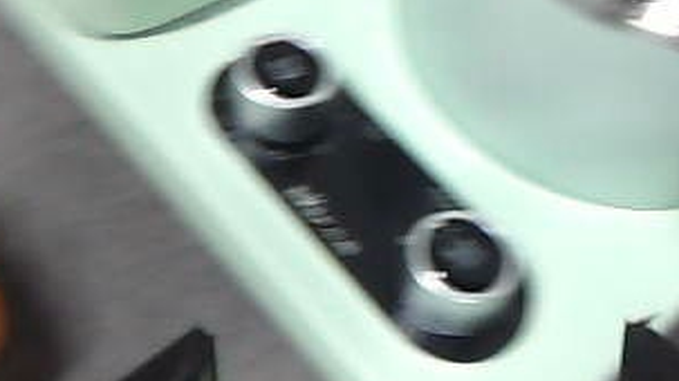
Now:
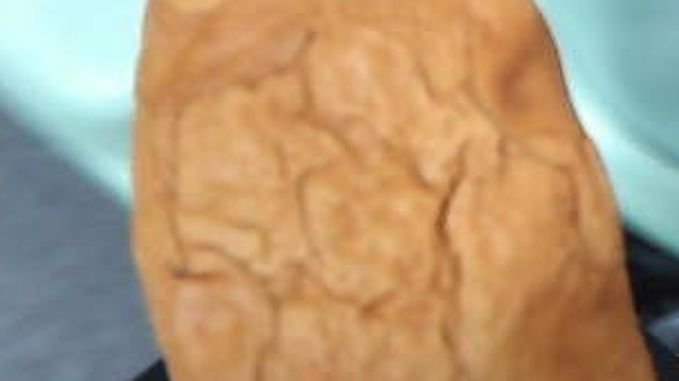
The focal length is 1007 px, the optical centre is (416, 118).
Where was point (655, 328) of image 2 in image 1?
[427, 213]
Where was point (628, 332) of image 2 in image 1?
on the gripper
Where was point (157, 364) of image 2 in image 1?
on the gripper
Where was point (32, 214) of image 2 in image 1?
out of view
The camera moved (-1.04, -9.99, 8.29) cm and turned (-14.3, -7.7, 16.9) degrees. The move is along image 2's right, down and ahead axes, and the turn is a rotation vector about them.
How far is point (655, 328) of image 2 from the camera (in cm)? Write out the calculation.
Same point in image 1: (427, 213)
Lens distortion: small
Corrected for the turn = (427, 213) rotated by (14.3, 7.7, -16.9) degrees = (553, -65)
Disparity in y = -65 − 328 = -393 px
Pixels from centre = -65 − 118 = -183 px
Depth = (focal length × move down − pixels from centre × move ahead) / disparity = (1007 × (-9.99) − (-183) × 8.29) / (-393) = (-10059.93 − (-1517.07)) / (-393) = -8542.86 / (-393) = 21.7 cm
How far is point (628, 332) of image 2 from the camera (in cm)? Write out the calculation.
Same point in image 1: it moves with the camera, so can't triangulate
Depth ≈ 10.2 cm
